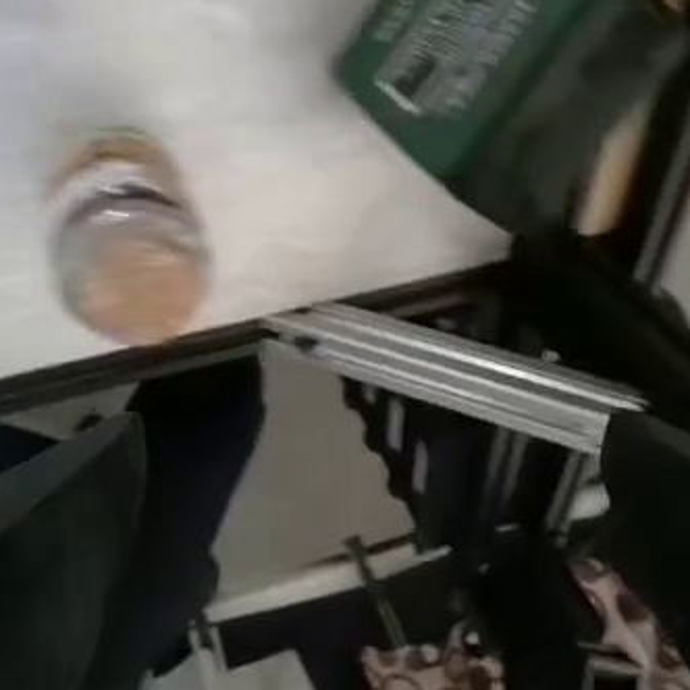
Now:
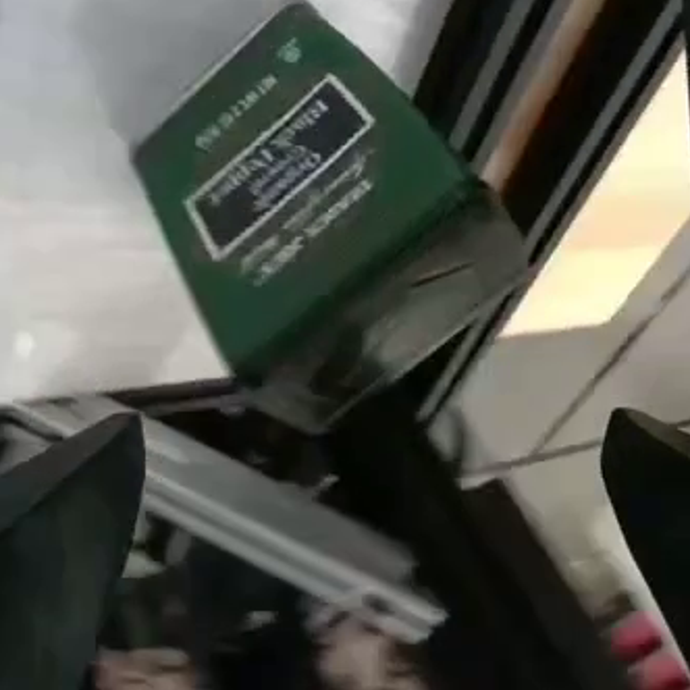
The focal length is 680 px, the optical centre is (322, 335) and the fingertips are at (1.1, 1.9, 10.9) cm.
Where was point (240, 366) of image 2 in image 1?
[447, 176]
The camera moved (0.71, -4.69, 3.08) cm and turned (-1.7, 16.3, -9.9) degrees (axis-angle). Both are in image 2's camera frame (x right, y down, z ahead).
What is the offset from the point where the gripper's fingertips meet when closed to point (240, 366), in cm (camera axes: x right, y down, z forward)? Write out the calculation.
Match in image 1: (447, 176)
Lens distortion: small
Corrected for the turn = (447, 176) rotated by (1.7, -16.3, 9.9) degrees = (280, 164)
Shift in y = 164 - 366 = -202 px
Pixels from centre = 164 - 335 = -171 px
Depth = (focal length × move down - pixels from centre × move ahead) / shift = (680 × (-4.69) - (-171) × 3.08) / (-202) = (-3189.2 - (-526.68)) / (-202) = -2662.52 / (-202) = 13.2 cm
Right of the camera = (x - centre x) × depth / focal length = (240 - 322) × 13.2 / 680 = -1.6 cm
Down from the camera = (y - centre y) × depth / focal length = (366 - 335) × 13.2 / 680 = 0.6 cm
From the fingertips = (right, down, depth) - fingertips = (-1.6, 0.6, 13.2) - (1.1, 1.9, 10.9) = (-2.7, -1.3, 2.3) cm
Between the fingers? no
